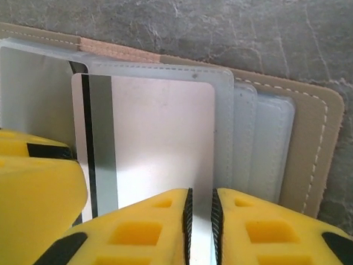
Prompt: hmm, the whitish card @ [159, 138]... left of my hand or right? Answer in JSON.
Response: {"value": "left"}

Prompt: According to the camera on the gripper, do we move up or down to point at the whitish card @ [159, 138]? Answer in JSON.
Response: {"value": "up"}

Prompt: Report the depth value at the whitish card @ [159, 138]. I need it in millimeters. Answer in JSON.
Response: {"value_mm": 98}

